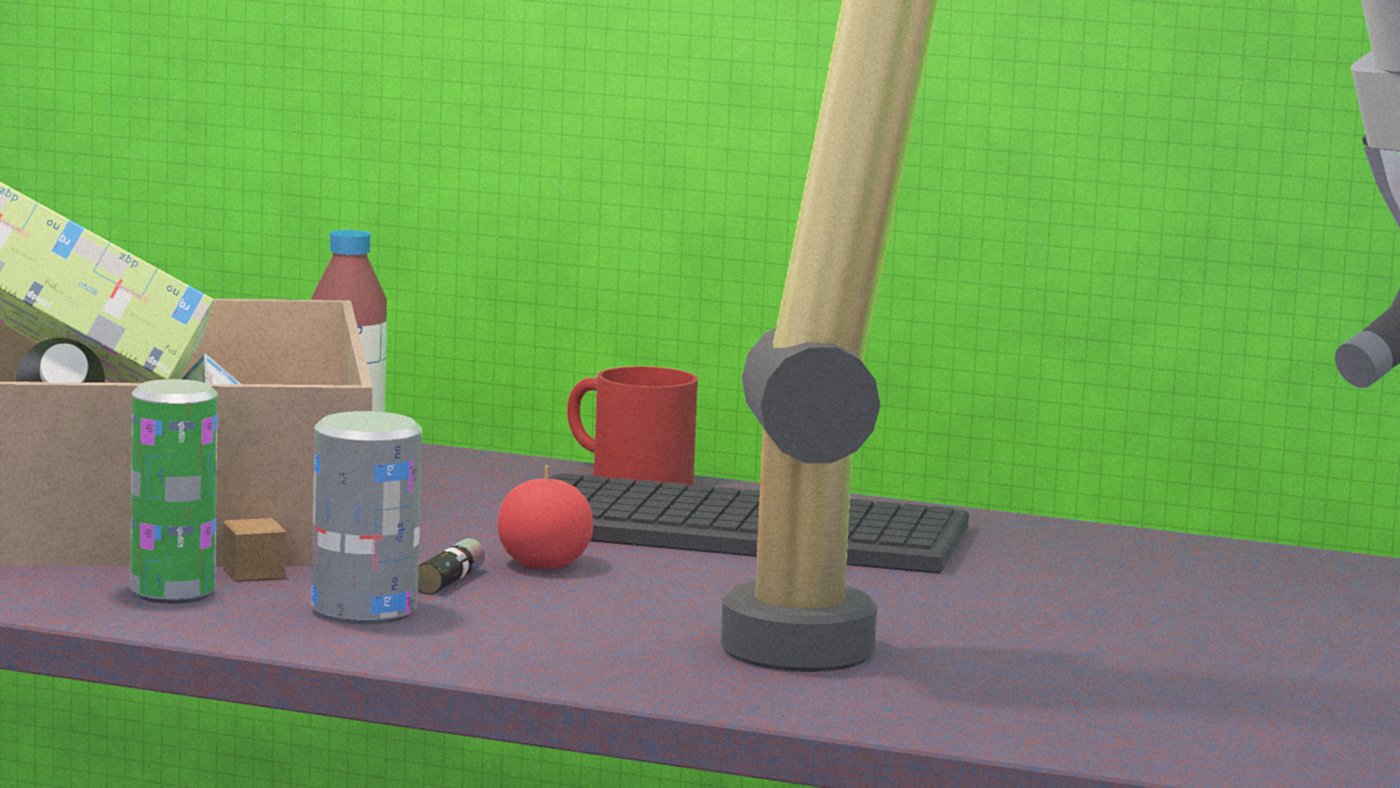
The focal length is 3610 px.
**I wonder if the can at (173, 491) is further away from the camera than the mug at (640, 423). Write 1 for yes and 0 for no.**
0

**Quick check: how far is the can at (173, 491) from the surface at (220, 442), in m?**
0.10

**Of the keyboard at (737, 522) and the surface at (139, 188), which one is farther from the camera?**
surface at (139, 188)

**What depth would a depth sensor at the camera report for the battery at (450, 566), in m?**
2.31

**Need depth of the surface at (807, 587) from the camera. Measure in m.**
2.17

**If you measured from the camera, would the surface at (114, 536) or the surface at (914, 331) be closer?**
surface at (114, 536)

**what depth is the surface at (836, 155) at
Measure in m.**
2.13

